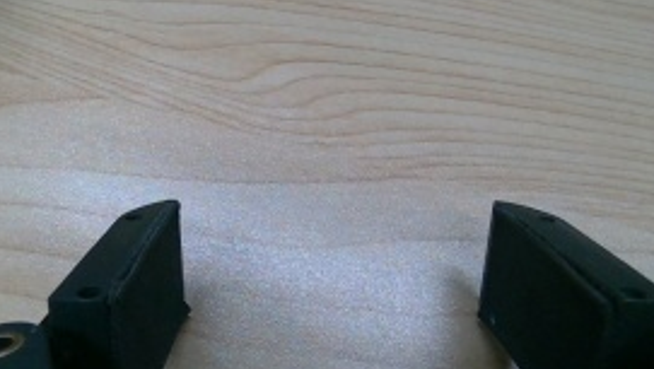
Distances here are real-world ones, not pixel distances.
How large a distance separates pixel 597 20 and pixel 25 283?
163mm

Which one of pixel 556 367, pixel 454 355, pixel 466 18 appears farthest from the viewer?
pixel 466 18

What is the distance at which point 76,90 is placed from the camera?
13.2 cm

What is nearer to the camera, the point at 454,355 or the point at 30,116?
the point at 454,355

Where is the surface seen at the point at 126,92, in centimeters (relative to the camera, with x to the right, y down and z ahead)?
(-5.2, -2.4, 13.2)

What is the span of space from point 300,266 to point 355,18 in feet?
0.257

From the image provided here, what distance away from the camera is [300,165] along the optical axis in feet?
0.405

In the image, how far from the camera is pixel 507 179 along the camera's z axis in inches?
4.91

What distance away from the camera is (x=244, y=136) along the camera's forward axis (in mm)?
127

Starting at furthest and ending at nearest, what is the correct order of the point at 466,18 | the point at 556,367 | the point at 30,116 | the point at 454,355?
the point at 466,18 > the point at 30,116 > the point at 454,355 > the point at 556,367

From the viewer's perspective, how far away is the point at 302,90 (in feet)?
0.445

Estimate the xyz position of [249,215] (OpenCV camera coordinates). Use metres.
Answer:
(-0.017, 0.007, 0.115)

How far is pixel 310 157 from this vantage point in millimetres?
125

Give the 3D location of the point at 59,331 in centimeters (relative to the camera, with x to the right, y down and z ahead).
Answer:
(-3.2, 1.8, 6.0)

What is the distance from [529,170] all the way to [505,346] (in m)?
0.047

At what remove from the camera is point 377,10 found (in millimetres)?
154

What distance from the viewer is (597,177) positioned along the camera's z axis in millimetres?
127

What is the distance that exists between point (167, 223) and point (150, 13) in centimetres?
9.0

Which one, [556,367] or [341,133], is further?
[341,133]

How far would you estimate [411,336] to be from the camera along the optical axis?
0.338 feet

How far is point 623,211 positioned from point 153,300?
0.104 metres

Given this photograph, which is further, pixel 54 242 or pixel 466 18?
pixel 466 18

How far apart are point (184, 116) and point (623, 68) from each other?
0.117m
